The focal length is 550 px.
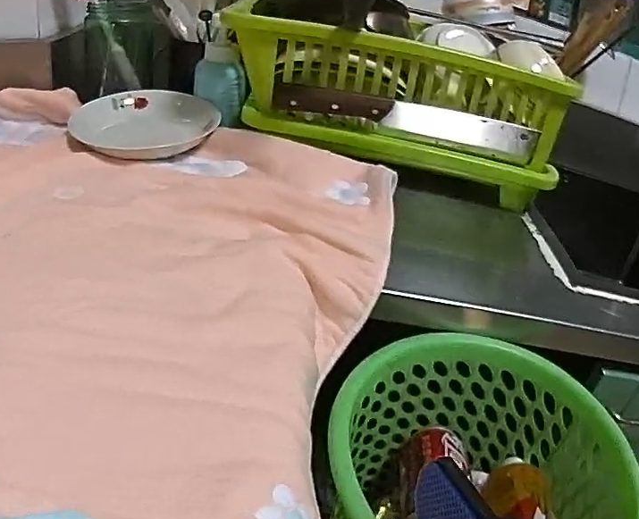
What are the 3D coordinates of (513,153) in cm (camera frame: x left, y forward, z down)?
(-23.3, 61.8, -12.6)

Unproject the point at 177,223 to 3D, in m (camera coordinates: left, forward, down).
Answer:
(0.123, 0.472, -0.032)

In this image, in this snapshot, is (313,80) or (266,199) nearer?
(266,199)

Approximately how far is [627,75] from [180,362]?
0.954 metres

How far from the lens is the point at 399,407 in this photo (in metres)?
0.479

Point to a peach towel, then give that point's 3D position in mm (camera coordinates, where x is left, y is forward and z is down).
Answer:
(58,312), at (179, 350, 35)

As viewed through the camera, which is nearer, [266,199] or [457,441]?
[457,441]

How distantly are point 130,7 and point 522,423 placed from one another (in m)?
0.692

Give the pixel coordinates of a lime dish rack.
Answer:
(406, 87)

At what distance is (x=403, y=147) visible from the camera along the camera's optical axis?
0.610 meters

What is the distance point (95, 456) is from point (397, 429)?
0.307 meters

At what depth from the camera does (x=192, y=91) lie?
0.743 metres

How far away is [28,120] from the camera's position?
2.034 feet

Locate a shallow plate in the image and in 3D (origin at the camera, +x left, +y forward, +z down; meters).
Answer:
[142,122], at (0.217, 0.657, -0.176)

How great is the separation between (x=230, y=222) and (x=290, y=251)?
2.75 inches

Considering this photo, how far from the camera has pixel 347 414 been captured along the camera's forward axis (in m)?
0.373

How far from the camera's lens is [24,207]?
0.462m

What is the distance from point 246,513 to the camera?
25.3 cm

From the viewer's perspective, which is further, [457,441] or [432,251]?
[432,251]

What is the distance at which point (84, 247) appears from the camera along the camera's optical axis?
0.420m
